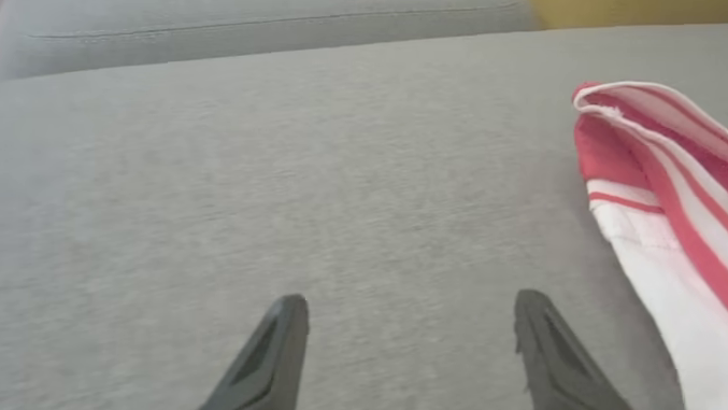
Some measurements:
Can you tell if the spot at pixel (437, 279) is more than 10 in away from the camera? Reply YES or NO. NO
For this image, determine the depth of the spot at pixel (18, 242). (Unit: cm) Looks like 19.4 cm.
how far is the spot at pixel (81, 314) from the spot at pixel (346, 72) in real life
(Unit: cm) 20.5 cm or so.
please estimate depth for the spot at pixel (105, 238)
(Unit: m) It's about 0.195 m away.
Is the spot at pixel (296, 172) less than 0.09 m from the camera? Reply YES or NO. NO
